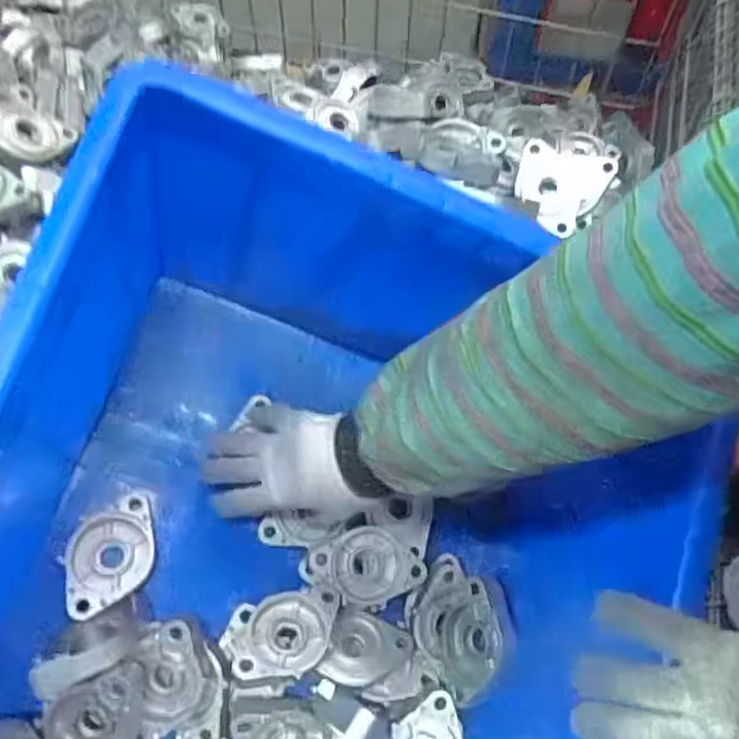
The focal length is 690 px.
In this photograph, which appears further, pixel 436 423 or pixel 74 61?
pixel 74 61

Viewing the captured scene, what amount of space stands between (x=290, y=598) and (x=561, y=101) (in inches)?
32.37

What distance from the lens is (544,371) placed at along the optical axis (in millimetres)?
319

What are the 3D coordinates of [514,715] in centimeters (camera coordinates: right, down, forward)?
(11.8, 28.1, 56.2)

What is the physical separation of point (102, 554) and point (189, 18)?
2.864 ft

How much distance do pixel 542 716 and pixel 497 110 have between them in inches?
29.14

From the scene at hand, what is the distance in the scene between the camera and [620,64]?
0.991 metres

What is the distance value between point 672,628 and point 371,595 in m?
0.270

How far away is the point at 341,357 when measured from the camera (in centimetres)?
65.4

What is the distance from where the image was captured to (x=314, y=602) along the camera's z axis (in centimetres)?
56.0

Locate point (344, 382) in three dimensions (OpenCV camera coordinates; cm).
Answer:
(-2.4, 1.2, 66.5)

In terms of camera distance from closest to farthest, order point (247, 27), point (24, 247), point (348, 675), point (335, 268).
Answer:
point (335, 268), point (348, 675), point (24, 247), point (247, 27)

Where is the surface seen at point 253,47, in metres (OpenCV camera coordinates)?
(-0.188, -0.521, 1.121)

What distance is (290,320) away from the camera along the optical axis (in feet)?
2.082

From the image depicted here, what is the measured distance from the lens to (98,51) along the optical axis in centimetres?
80.4

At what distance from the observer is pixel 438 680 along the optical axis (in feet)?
1.863

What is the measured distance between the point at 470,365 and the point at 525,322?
4.3 centimetres

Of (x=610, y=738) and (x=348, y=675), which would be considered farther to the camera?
(x=348, y=675)

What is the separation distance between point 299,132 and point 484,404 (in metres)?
0.178

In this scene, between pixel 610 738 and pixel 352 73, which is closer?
pixel 610 738

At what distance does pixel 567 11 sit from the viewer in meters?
1.032

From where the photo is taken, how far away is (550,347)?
1.028 feet

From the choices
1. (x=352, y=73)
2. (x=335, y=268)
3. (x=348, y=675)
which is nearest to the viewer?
(x=335, y=268)
